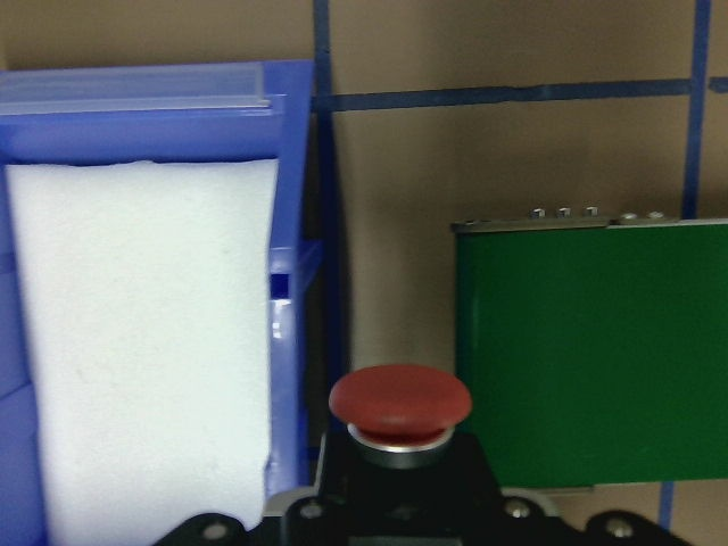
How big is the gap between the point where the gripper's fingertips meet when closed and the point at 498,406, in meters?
0.156

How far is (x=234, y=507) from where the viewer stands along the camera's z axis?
0.351 metres

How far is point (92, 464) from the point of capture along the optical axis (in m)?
0.346

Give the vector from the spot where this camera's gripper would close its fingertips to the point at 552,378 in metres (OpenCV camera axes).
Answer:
(0.093, 0.001, 0.140)

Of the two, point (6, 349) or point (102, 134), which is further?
point (6, 349)

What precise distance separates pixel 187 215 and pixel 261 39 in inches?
4.74

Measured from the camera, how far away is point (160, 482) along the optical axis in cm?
34.8

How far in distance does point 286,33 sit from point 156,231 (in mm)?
147

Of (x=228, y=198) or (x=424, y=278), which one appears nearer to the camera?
(x=228, y=198)

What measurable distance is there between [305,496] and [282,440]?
0.106 metres

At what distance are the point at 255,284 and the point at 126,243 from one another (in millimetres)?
82

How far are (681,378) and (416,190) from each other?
0.192m

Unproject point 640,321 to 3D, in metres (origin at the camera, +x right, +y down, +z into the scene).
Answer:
(0.153, 0.026, 0.295)

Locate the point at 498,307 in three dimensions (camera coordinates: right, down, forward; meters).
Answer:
(0.073, 0.018, 0.292)

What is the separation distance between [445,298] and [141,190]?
8.07 inches

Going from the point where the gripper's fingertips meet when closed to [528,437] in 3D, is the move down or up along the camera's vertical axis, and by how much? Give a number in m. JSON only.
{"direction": "down", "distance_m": 0.036}

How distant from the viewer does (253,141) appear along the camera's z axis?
0.979ft

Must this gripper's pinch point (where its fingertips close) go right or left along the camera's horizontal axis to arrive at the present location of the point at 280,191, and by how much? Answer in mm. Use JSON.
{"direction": "left", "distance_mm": 51}

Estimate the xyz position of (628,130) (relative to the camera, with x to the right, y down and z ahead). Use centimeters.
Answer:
(17.0, -9.4, 34.2)

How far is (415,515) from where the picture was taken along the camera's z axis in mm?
122

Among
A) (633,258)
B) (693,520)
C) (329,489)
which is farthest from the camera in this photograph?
(693,520)

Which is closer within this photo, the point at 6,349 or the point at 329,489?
the point at 329,489

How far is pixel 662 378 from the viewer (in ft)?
0.986

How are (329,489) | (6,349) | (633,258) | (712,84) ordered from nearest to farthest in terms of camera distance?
(329,489) → (633,258) → (6,349) → (712,84)

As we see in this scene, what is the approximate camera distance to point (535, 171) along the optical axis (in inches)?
13.63

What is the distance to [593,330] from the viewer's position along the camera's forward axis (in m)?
0.296

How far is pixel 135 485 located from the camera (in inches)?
13.70
